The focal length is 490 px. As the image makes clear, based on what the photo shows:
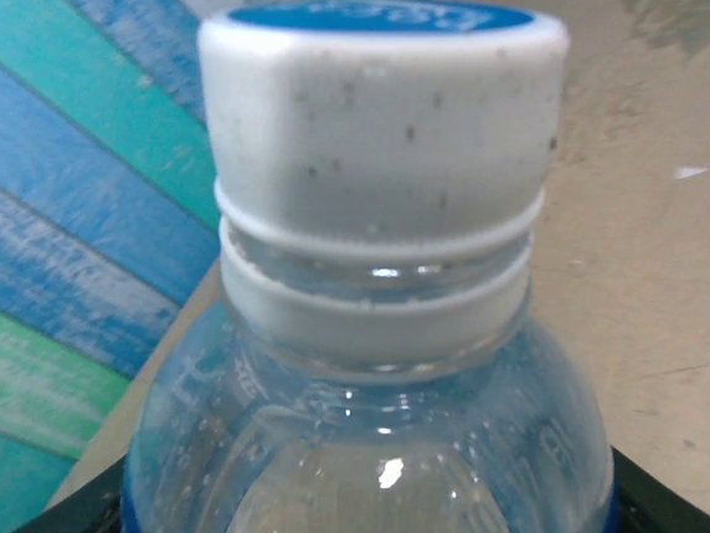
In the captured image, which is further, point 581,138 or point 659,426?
point 581,138

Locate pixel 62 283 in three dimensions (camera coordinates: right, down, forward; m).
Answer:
(-0.300, 0.018, 0.502)

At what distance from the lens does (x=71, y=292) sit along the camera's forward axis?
0.51 metres

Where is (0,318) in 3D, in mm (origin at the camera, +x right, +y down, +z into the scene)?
(-340, 50, 471)

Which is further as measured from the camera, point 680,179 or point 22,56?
point 22,56

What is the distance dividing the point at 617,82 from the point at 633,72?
0.01m

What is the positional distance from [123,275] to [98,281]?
25 millimetres

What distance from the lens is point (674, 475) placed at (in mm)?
185

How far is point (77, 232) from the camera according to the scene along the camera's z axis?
0.51 m

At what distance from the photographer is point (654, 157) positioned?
27.5 cm

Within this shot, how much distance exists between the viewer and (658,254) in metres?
0.24

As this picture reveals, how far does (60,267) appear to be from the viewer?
49.9 centimetres

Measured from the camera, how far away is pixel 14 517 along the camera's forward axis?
1.598ft

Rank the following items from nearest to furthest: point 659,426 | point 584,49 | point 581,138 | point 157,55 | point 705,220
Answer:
point 659,426, point 705,220, point 581,138, point 584,49, point 157,55

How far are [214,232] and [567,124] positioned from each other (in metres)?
0.42

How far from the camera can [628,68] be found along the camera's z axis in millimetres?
331

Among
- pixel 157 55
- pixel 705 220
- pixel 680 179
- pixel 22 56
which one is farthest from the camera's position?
pixel 157 55

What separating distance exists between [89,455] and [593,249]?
1.637ft

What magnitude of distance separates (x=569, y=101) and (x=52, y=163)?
1.586ft

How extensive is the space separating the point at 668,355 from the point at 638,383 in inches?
0.70

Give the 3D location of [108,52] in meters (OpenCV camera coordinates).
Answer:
(-0.262, -0.227, 0.513)

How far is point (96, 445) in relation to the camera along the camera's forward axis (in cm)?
49.5

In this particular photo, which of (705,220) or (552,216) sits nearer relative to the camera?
(705,220)
